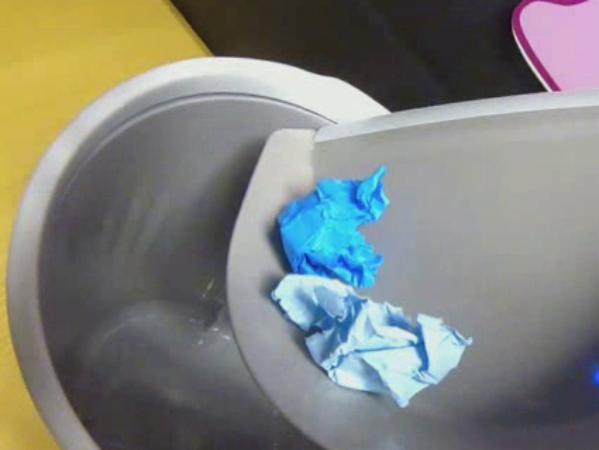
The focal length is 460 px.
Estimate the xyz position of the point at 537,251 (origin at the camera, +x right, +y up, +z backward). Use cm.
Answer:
(8.3, -1.0, -14.1)

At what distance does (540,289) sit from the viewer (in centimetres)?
13.8

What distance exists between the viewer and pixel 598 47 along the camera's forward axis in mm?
239

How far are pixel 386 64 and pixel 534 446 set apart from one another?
350mm

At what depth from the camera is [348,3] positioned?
348 millimetres

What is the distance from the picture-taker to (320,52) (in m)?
0.402

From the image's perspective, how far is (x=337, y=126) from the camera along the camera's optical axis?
0.655 ft

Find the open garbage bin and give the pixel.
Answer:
(99, 299)

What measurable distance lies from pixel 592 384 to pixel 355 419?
8.0 cm

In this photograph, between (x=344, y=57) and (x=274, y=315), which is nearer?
(x=274, y=315)

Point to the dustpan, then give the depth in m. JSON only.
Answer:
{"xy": [564, 271], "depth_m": 0.135}

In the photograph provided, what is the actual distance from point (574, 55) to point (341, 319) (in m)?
0.263

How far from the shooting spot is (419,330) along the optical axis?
154 millimetres

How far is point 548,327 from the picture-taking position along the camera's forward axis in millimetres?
132

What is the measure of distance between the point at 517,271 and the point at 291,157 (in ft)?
0.361

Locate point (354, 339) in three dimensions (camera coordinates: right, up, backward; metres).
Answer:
(0.018, -0.045, -0.154)

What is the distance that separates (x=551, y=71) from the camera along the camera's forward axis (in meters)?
0.273

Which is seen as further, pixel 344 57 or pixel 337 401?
pixel 344 57

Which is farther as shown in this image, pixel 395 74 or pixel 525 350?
pixel 395 74
